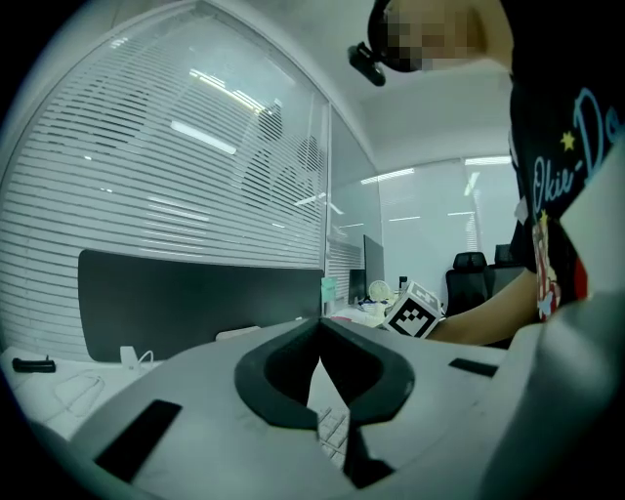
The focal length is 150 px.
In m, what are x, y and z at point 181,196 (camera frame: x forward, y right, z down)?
(0.311, -0.365, -0.145)

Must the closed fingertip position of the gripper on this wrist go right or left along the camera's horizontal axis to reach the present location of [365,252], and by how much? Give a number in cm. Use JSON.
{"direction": "right", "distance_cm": 29.5}

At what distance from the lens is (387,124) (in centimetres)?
173.9

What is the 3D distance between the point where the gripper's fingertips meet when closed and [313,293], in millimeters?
543

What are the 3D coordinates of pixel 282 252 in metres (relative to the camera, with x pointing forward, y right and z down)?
(0.600, -0.130, 0.012)

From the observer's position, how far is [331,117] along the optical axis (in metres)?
0.963

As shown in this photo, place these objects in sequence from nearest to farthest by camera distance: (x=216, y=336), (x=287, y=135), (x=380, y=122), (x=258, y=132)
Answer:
(x=216, y=336) → (x=258, y=132) → (x=287, y=135) → (x=380, y=122)

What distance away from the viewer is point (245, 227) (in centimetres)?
47.7

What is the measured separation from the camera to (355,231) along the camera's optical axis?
1.138 m

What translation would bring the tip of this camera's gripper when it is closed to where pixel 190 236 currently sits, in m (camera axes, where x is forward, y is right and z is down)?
(0.227, -0.347, -0.088)

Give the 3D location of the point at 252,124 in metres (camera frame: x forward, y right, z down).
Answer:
(0.489, -0.262, -0.532)

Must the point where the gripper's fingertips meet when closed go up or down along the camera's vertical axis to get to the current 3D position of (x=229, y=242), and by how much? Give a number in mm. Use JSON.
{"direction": "up", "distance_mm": 75}

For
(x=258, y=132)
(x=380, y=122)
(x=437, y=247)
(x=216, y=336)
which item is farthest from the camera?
(x=380, y=122)

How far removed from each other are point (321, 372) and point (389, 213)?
6.240 feet

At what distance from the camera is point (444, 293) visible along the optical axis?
50.21 inches

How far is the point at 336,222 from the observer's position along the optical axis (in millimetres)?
904

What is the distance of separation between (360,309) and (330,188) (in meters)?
0.764

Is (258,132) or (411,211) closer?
(258,132)

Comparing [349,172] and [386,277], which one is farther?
[386,277]

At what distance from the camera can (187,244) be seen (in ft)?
1.076

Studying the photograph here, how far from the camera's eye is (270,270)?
0.465m

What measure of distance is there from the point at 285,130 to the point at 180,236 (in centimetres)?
69.4

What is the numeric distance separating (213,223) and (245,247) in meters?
0.131

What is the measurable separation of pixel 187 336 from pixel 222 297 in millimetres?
132

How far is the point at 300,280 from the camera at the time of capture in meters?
0.569

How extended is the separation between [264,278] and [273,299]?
82 millimetres

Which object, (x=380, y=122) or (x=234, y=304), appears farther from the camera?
(x=380, y=122)
